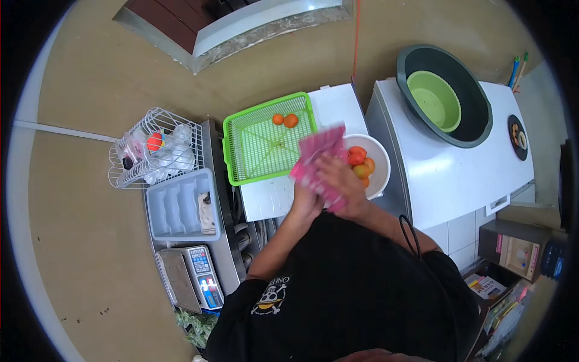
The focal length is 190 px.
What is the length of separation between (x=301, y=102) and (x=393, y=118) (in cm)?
34.6

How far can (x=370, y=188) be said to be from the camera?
55.7 cm

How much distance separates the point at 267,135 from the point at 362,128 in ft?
1.173

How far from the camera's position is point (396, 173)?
0.644 metres

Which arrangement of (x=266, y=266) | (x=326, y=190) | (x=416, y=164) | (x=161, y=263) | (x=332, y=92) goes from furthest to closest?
(x=161, y=263) → (x=332, y=92) → (x=416, y=164) → (x=266, y=266) → (x=326, y=190)

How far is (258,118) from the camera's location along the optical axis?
70.3 centimetres

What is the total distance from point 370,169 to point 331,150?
0.276m

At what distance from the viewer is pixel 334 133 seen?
30.4cm

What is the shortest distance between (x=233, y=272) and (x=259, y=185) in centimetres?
40.5

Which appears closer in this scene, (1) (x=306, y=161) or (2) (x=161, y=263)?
(1) (x=306, y=161)

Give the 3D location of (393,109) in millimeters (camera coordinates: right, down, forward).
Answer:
(370, -272, 534)

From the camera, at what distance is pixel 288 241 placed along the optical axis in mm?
377

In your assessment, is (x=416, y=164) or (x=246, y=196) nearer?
(x=416, y=164)

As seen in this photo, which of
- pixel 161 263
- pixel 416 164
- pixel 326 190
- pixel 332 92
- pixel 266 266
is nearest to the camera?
pixel 326 190

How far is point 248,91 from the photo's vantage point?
2.163ft

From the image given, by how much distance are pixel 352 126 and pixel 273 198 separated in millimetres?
396

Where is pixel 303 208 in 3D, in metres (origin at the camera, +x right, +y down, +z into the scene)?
(0.029, 0.042, 0.357)

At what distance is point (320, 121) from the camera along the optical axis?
2.136 ft

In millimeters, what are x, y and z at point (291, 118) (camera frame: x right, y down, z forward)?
(9, -242, 626)

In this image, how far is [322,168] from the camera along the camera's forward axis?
30.4cm

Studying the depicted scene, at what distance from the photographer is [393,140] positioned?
1.925ft

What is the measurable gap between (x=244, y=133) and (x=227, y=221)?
0.383m
